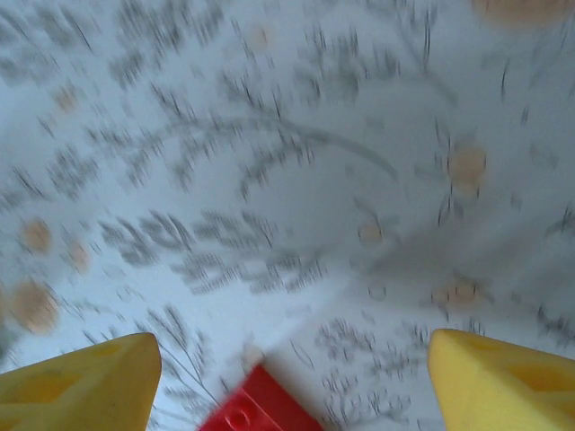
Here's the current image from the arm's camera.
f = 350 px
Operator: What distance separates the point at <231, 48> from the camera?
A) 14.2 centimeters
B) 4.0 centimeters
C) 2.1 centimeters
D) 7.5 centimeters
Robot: A
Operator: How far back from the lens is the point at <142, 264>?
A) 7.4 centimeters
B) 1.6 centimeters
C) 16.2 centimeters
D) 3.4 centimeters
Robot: C
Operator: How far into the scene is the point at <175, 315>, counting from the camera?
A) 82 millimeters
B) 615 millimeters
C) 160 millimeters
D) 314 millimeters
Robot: C
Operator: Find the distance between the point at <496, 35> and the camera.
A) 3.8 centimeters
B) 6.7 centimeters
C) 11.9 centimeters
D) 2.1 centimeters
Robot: C
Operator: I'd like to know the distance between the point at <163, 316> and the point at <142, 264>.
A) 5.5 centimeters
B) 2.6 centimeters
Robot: B
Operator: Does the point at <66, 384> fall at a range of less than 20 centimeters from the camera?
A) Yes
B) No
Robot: A
